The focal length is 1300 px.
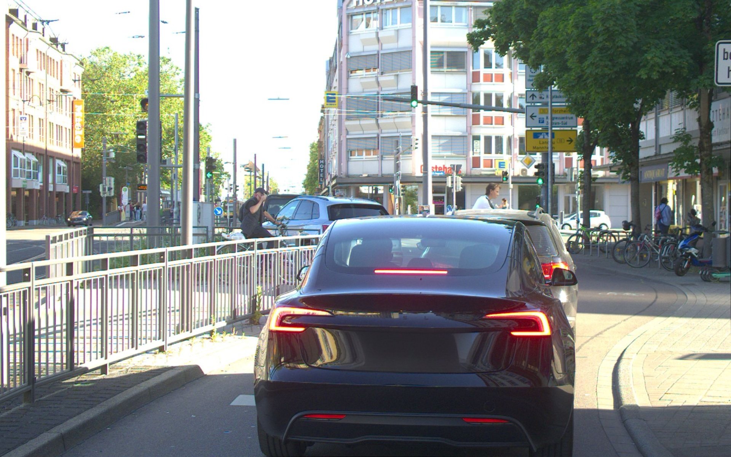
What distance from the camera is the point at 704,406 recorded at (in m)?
9.90

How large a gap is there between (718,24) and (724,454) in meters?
22.8

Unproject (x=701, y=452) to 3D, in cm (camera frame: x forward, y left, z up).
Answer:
(803, -208, -140)

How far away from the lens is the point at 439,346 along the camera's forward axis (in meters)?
6.86

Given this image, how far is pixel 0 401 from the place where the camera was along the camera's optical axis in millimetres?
8162

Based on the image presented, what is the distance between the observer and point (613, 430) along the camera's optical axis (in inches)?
354

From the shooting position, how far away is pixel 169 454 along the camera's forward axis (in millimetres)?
7884

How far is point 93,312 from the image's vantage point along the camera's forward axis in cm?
984

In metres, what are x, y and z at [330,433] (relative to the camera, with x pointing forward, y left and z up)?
(6.94, 0.18, -1.11)

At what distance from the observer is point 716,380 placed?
1131cm

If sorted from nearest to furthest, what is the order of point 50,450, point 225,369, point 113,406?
point 50,450, point 113,406, point 225,369

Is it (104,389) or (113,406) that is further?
(104,389)

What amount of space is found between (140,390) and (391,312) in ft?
11.4

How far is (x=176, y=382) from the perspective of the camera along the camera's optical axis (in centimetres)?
1028

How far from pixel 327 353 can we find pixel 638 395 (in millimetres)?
4419

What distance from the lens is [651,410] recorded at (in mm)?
9692

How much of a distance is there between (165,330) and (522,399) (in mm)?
5405

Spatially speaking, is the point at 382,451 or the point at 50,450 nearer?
the point at 382,451

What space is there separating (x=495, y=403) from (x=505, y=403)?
5cm

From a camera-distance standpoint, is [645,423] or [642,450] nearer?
[642,450]

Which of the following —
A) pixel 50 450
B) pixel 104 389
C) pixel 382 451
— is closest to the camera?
pixel 382 451

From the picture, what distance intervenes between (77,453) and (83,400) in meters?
1.40

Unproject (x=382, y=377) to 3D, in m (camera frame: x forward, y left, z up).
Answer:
(6.84, -0.10, -0.80)
